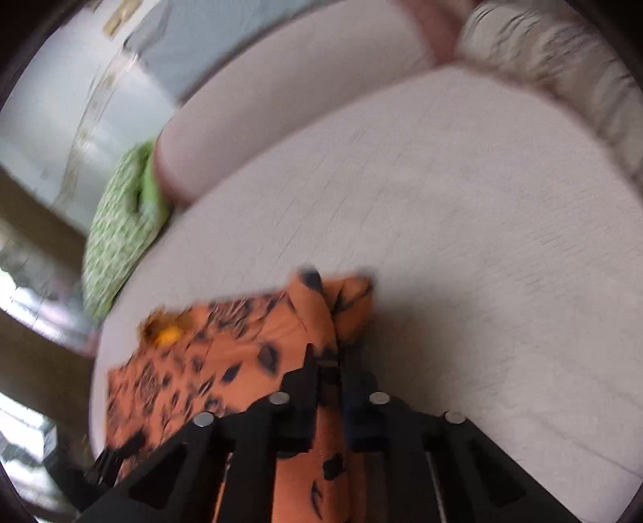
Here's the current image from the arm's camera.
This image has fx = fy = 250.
The distance from the camera to the surface at [232, 224] is 14 in.
The distance from the camera to the surface at [454, 256] is 6 in.
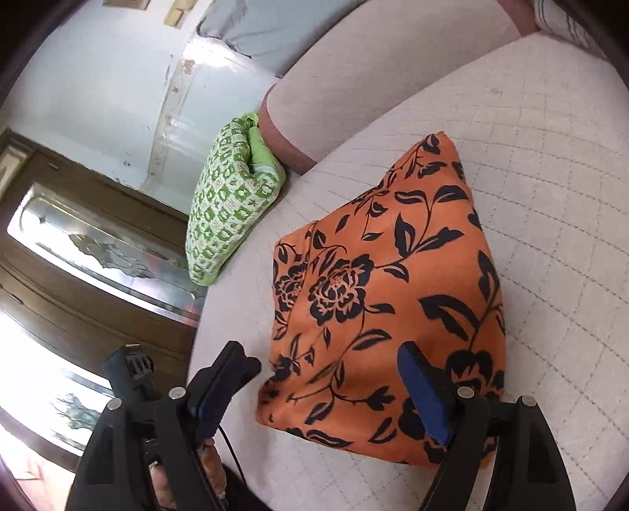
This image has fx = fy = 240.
The distance from the camera to the surface at [153, 337] is 40 in.
The distance from the camera to the surface at [494, 246] is 6 in.
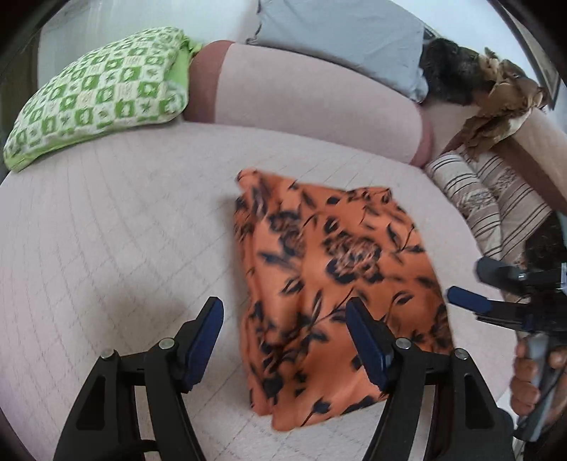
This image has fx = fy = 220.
The distance from the camera to the surface at [469, 224] is 17 in.
The distance from the camera to the surface at [422, 333] is 6 in.
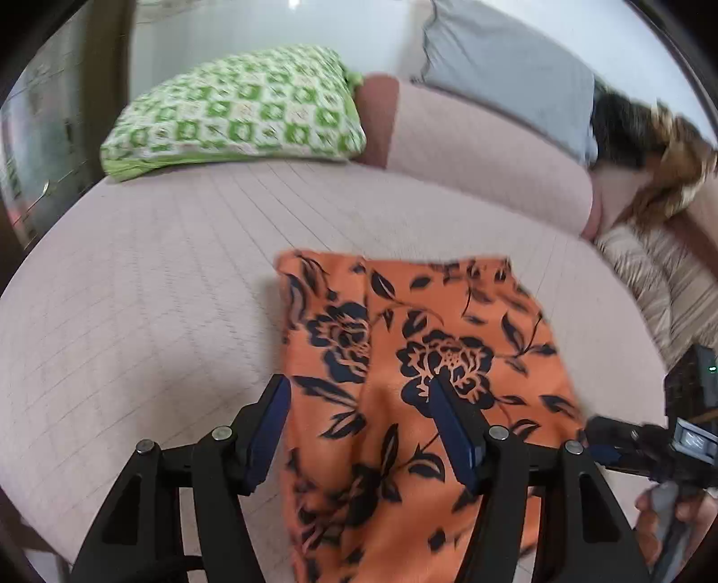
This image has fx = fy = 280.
The distance from the camera to the surface at [515, 231] is 20 in.
The distance from the camera to the surface at [323, 498] is 4 in.
